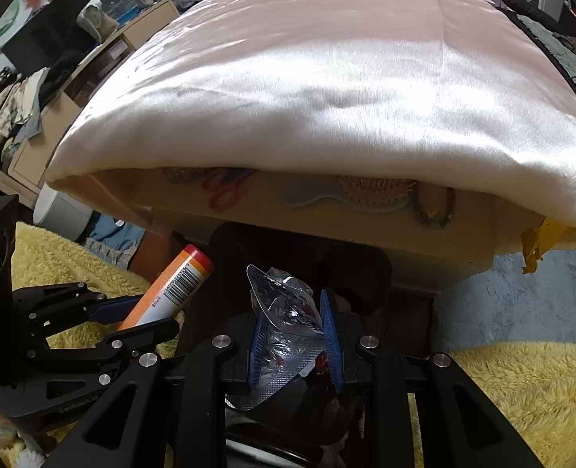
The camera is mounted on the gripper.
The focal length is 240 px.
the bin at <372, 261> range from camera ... 0.21 m
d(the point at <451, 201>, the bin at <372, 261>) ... 0.10 m
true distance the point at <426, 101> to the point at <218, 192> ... 0.25 m
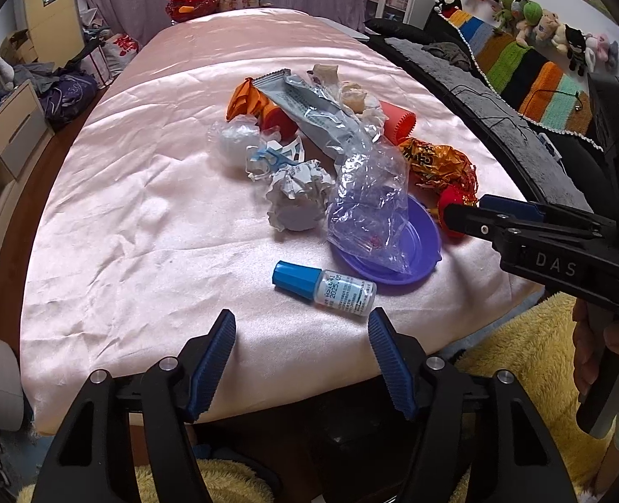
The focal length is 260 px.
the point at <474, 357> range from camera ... 0.33 m
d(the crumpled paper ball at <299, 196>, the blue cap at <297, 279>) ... 0.05 m
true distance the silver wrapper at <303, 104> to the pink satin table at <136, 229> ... 0.16 m
